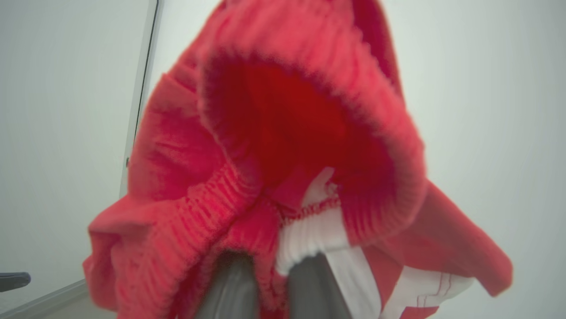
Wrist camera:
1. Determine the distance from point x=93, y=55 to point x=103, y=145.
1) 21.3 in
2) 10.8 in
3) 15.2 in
2
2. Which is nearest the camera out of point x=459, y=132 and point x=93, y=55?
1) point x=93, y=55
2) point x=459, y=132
2
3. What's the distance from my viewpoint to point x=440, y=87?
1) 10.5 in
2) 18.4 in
2
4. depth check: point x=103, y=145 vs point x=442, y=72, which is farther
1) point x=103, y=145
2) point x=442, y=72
1
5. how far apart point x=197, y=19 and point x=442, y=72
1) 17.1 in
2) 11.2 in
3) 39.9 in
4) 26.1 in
4
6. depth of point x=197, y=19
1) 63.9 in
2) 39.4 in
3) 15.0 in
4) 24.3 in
4
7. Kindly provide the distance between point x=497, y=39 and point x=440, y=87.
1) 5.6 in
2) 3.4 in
1
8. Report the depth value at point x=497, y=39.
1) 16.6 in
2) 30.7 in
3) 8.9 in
1
